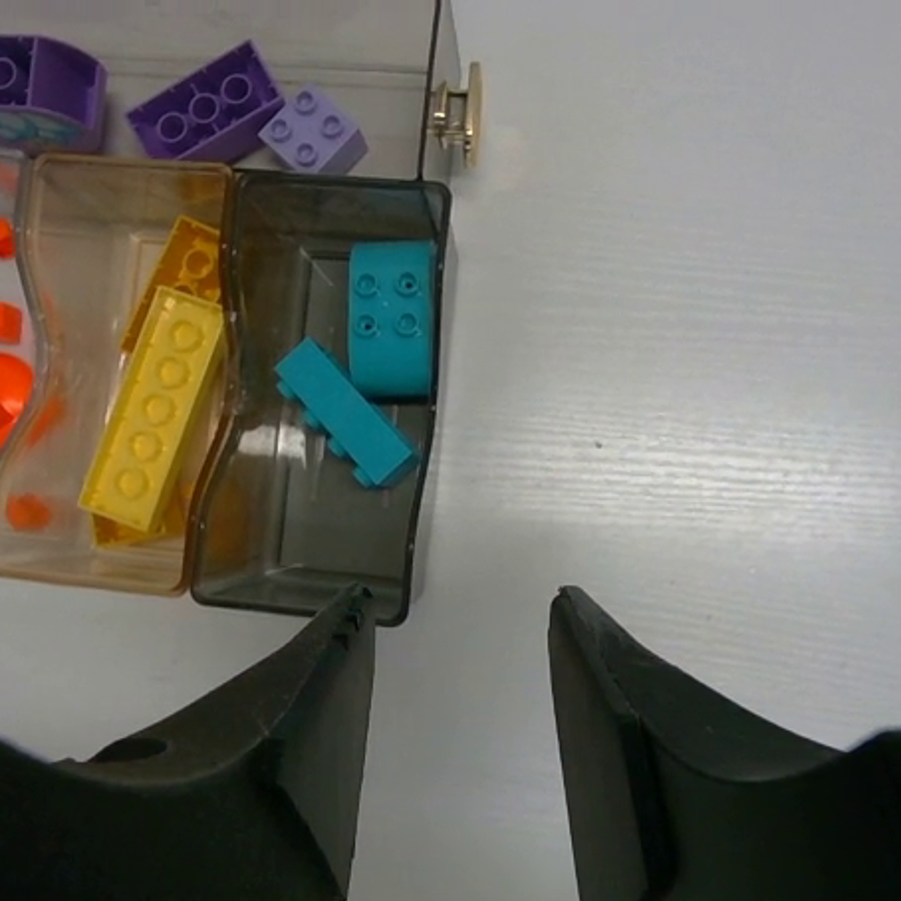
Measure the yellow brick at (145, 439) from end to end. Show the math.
True span ~ 9.5 cm
Endpoints: (116, 520), (197, 299)
Span in the image = sqrt((197 - 116)**2 + (520 - 299)**2) = 235 px
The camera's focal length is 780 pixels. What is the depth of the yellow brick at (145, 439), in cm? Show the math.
Distance from the camera = focal length * true span / span in the image = 780 * 9.5 / 235 = 31.5 cm
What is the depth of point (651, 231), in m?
0.33
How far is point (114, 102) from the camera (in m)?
0.35
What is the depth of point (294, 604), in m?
0.28
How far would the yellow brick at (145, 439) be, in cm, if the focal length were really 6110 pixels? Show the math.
Distance from the camera = focal length * true span / span in the image = 6110 * 9.5 / 235 = 247.0 cm
